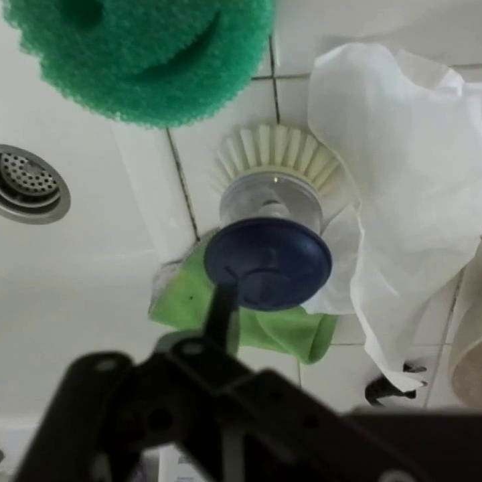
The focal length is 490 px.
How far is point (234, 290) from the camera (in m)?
0.150
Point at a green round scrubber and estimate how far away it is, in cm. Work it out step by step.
Pixel: (149, 59)
Opposite edges: (40, 63), (258, 63)
Size in the image = 258 - 40 = 218 px
Physical size ≈ 8.3 cm
Distance from the camera = focal length * physical size / size in the image = 490 * 8.3 / 218 = 18.7 cm
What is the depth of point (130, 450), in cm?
10.9
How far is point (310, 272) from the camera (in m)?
0.218
